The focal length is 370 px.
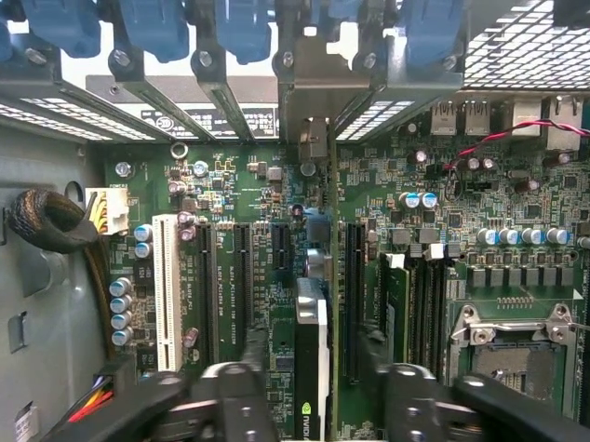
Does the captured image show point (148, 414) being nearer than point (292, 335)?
Yes

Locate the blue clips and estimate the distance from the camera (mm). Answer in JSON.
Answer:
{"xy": [245, 27], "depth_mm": 80}

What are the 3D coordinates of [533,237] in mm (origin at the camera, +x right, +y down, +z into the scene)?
(131, 9, 200)

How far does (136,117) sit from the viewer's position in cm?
13.8

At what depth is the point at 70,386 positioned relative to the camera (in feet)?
0.571

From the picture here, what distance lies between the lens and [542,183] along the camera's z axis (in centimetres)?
20.6

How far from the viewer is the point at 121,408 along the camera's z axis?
0.082 m

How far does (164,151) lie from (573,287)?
246 millimetres

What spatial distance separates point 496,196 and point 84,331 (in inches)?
9.22

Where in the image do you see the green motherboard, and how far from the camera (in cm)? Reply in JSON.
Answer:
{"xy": [276, 183], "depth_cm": 20.1}

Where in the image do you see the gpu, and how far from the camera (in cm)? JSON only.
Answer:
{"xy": [313, 355], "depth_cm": 13.6}

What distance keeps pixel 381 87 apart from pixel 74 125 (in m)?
0.119

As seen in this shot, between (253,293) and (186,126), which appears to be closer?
(186,126)

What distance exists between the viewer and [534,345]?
21.1 centimetres

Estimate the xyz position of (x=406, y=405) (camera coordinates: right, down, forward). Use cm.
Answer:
(2.7, 4.5, 8.7)

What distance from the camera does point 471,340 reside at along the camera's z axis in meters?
0.206

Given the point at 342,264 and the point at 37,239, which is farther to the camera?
the point at 342,264

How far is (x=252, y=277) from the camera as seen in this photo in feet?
0.666

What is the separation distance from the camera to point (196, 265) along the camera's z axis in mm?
201

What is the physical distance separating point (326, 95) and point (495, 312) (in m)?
0.178
